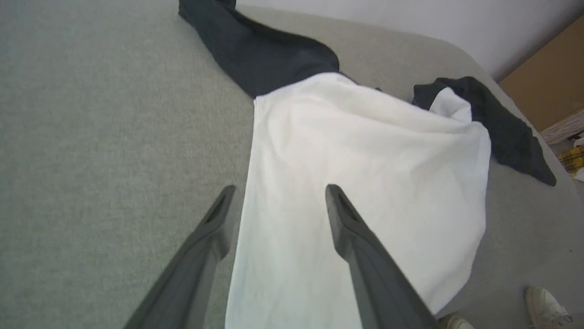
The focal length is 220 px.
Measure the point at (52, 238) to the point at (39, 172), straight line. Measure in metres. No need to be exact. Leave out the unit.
0.05
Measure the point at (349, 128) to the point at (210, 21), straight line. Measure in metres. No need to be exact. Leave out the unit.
0.21
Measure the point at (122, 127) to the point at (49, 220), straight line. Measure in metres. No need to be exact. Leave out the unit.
0.09
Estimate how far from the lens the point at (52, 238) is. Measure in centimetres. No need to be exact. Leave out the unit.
15
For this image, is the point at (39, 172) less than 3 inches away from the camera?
no
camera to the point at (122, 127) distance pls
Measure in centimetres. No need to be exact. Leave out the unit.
19
